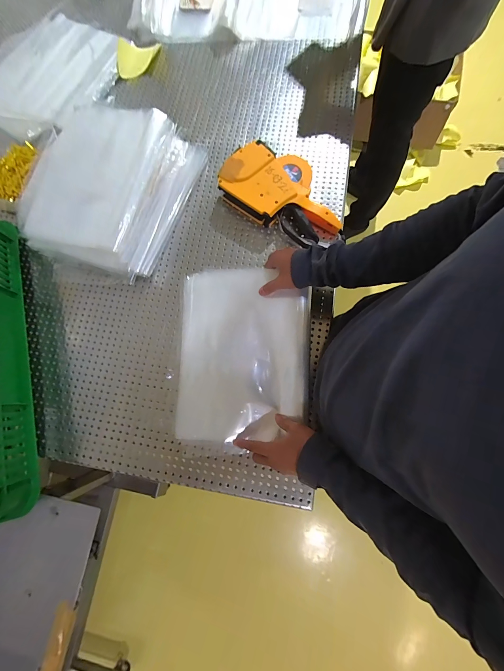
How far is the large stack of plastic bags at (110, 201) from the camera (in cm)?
56.4
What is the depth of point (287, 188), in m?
0.538
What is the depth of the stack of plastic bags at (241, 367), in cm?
50.8
